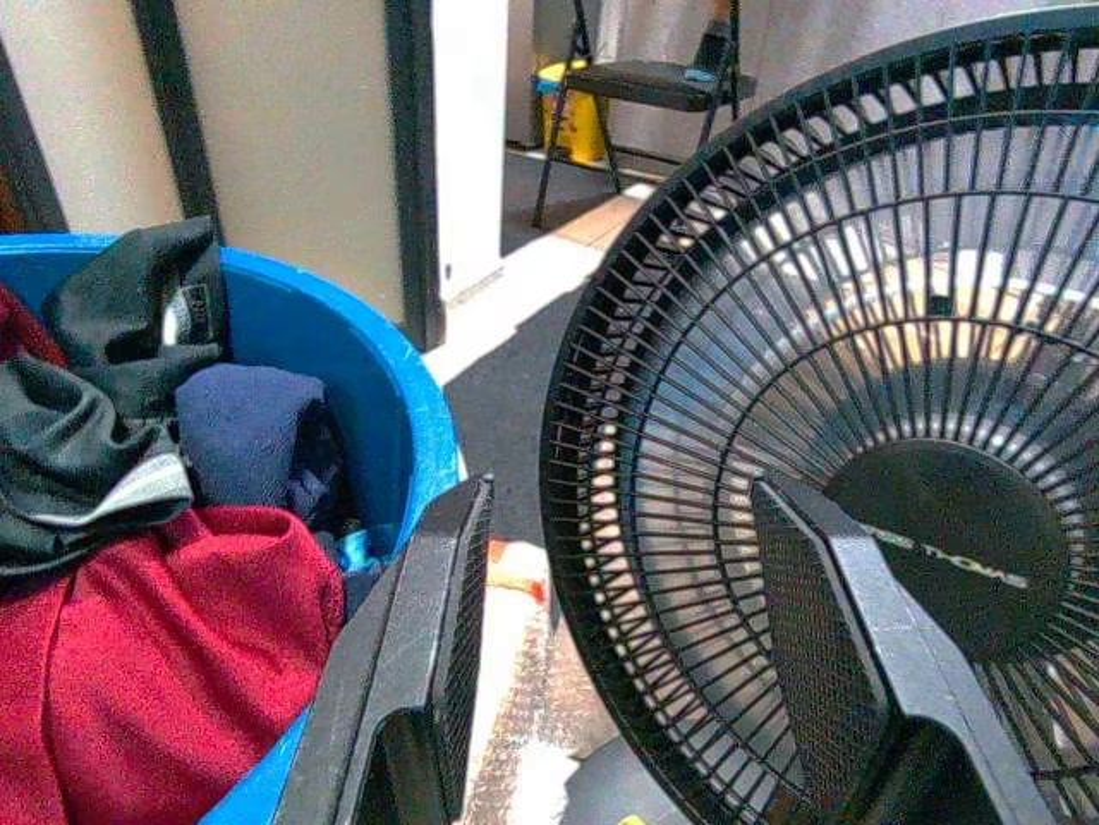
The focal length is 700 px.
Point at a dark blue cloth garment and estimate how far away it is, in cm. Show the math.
Location: (258, 437)
Edges: (179, 422), (342, 459)
Size in pixels = sqrt((342 - 179)^2 + (459 - 422)^2) = 167 px
Actual size: about 6.1 cm
Depth = focal length * actual size / size in pixels = 700 * 6.1 / 167 = 25.6 cm
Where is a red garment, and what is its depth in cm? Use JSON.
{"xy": [174, 653], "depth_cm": 20.2}
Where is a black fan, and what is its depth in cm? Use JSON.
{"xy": [849, 305], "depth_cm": 25.1}
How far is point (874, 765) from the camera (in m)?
0.07
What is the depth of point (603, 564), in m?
0.32
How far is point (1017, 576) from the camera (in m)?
0.23
